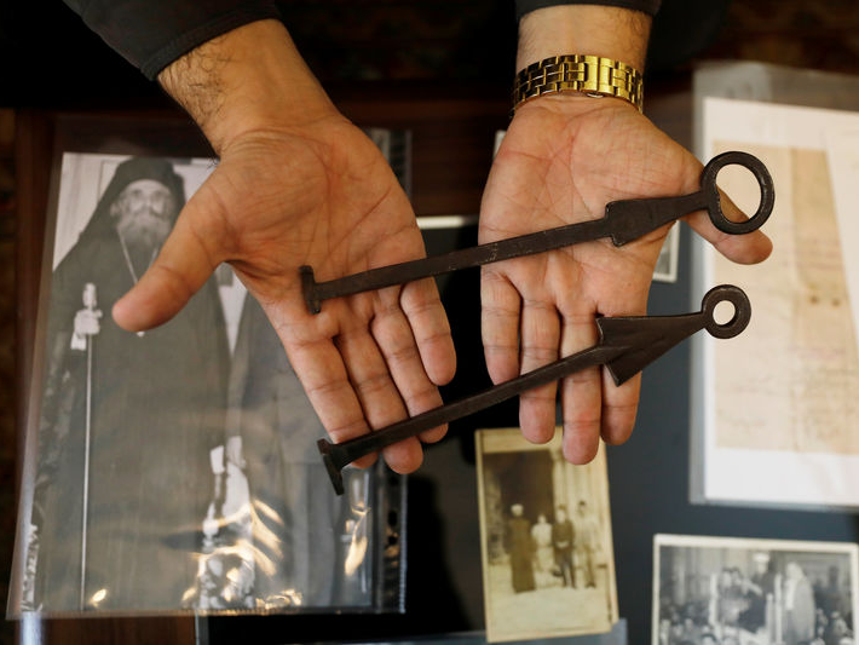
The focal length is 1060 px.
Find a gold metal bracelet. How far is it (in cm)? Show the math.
Pixel: (578, 79)
Endpoints: (516, 79), (641, 79)
Size in pixels = 641 - 516 = 125 px
Real size: about 6.9 cm
Depth = focal length * real size / size in pixels = 1060 * 6.9 / 125 = 58.5 cm
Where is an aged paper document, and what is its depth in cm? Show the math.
Pixel: (793, 327)
Endpoints: (782, 105), (785, 501)
Size in pixels = sqrt((785 - 782)^2 + (501 - 105)^2) = 396 px
Real size: about 24.7 cm
Depth = focal length * real size / size in pixels = 1060 * 24.7 / 396 = 66.1 cm
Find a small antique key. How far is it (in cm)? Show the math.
Pixel: (609, 353)
Endpoints: (326, 462), (747, 299)
Size in pixels = sqrt((747 - 326)^2 + (462 - 299)^2) = 451 px
Real size: about 23.6 cm
Depth = focal length * real size / size in pixels = 1060 * 23.6 / 451 = 55.5 cm
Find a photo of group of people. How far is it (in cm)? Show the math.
Pixel: (542, 540)
Endpoints: (516, 428), (561, 634)
Size in pixels = sqrt((561 - 516)^2 + (634 - 428)^2) = 211 px
Real size: about 12.5 cm
Depth = focal length * real size / size in pixels = 1060 * 12.5 / 211 = 62.8 cm
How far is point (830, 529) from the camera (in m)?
0.65
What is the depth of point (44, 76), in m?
0.64
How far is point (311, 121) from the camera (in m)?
0.56
